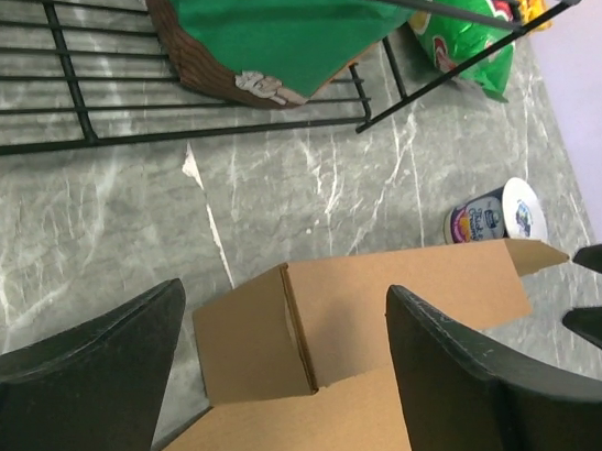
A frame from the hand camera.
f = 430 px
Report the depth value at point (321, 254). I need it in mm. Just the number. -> 301
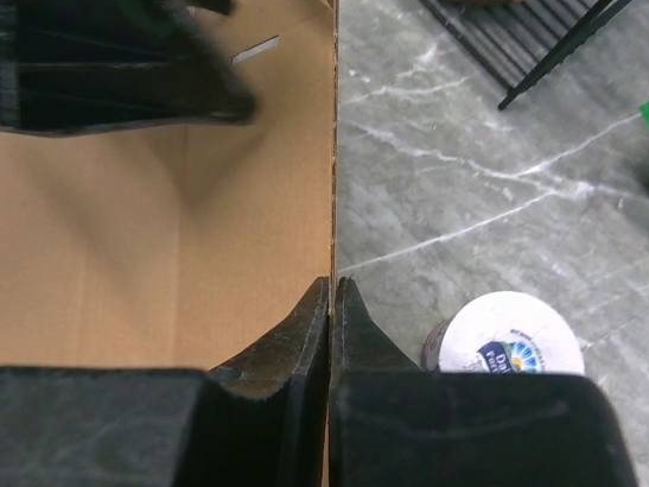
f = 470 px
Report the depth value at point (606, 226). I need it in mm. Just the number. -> 308
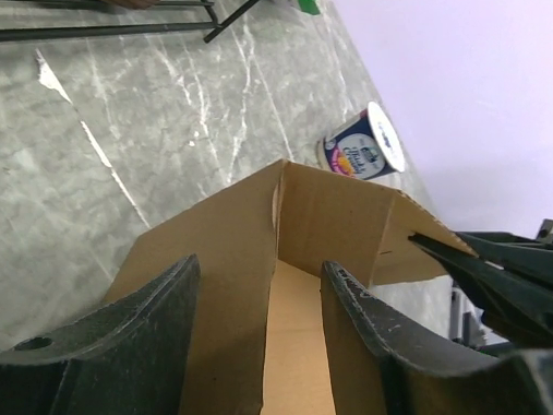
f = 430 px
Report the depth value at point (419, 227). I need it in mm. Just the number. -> 230
